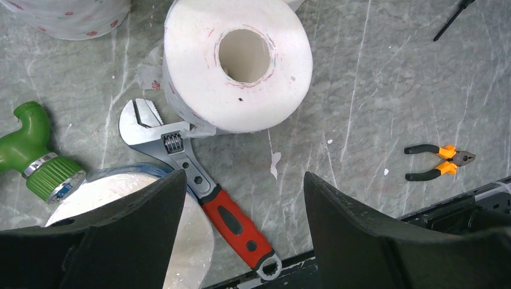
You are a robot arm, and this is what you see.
Do the gripper's fingertips sit within 10 cm of the pink-dotted roll near 70,19, measured in a straight line? (Y/N)
Answer:
N
Would the gripper's fingertips be short of the green pipe fitting near 53,174 after a 7.8 cm push forward? (Y/N)
Answer:
N
In the frame, are the jaws right or left of the green pipe fitting near 53,174?
Answer:
right
To reach the green pipe fitting near 53,174, which vertical direction in the picture must the pink-dotted roll near 70,19 travel?
Answer:
down
